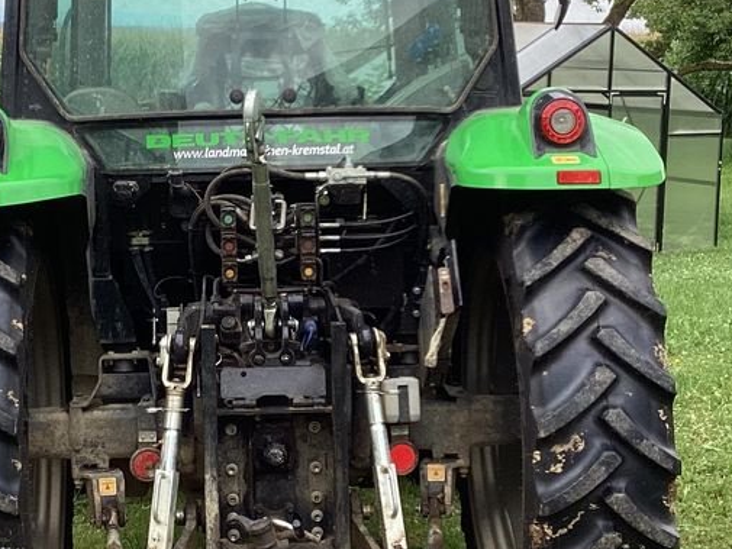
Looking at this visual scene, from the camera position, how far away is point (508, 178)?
3336 millimetres

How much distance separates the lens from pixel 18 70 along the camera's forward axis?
3.71m

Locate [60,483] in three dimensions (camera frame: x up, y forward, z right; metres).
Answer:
(-0.60, 3.99, -0.88)

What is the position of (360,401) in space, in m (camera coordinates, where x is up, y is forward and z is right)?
(-0.32, 3.50, -0.02)

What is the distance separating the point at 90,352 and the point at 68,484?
40 centimetres

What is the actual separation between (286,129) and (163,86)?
0.36 meters

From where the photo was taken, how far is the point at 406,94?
3766 mm

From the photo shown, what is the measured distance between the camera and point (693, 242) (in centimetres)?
1522

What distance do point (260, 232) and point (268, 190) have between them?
0.13 metres

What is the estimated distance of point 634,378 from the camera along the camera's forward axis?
3363 millimetres

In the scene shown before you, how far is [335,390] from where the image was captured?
3.32 meters

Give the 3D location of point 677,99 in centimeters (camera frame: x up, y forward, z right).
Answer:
(180, 1441, 317)

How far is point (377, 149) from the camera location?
369 centimetres

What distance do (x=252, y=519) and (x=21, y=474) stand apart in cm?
57

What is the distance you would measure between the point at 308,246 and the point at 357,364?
339 mm

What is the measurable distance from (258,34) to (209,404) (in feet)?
3.44

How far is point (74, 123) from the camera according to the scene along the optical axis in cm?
368

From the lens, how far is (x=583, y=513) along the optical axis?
3.34m
